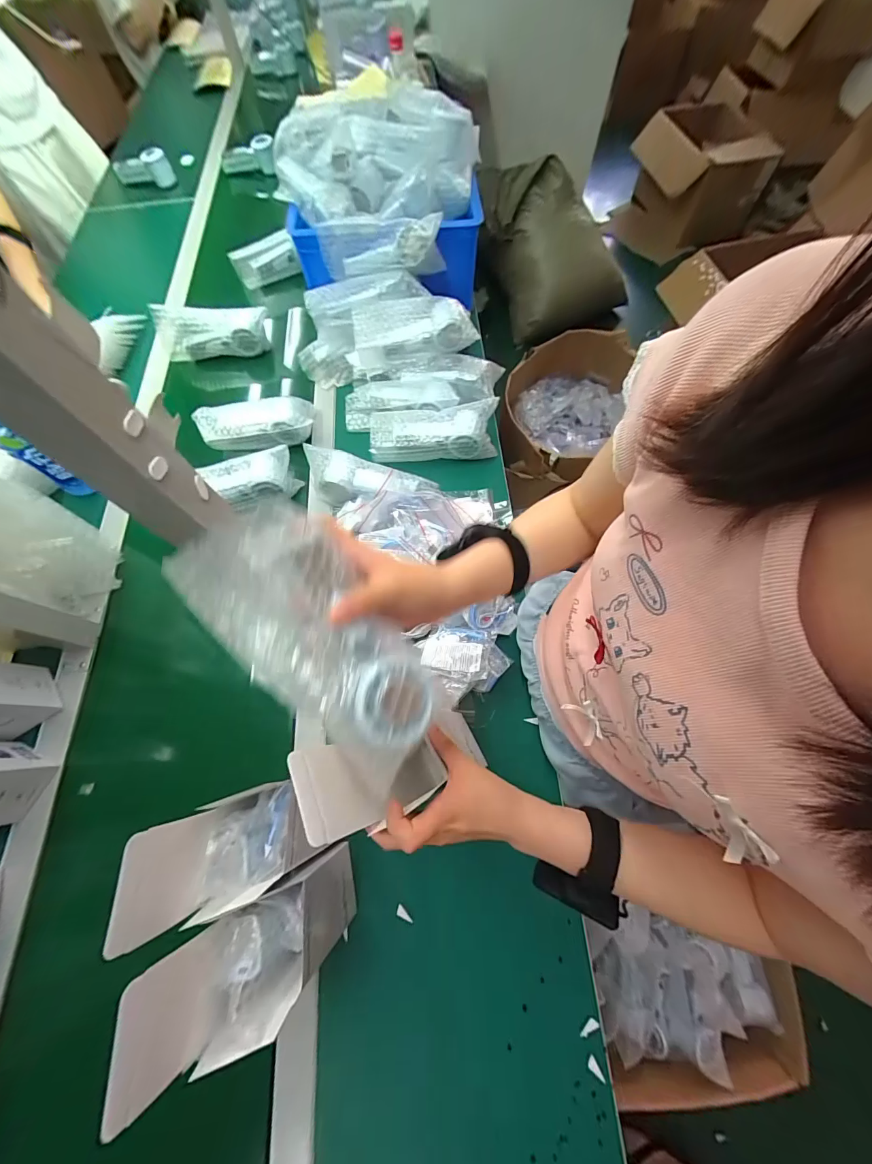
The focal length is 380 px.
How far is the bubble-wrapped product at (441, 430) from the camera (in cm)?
65.0
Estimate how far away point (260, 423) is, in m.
0.655
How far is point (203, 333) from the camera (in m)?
0.736
